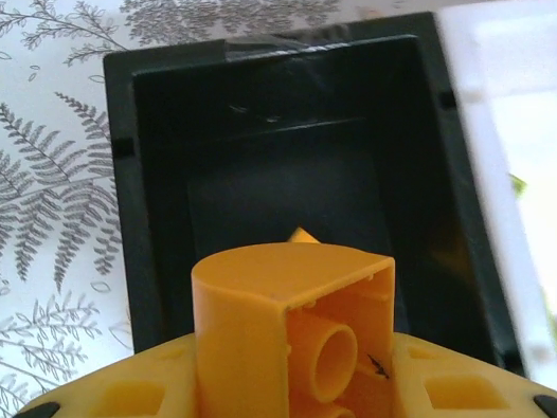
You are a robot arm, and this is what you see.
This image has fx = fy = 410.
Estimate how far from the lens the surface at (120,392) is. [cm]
about 6.9 centimeters
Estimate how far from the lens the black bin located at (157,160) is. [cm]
about 15.8 centimeters
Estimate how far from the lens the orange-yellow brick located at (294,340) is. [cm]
about 6.8 centimeters
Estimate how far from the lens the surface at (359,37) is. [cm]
about 14.4 centimeters
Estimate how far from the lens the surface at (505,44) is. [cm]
about 15.8 centimeters
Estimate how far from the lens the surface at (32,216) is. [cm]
about 20.9 centimeters
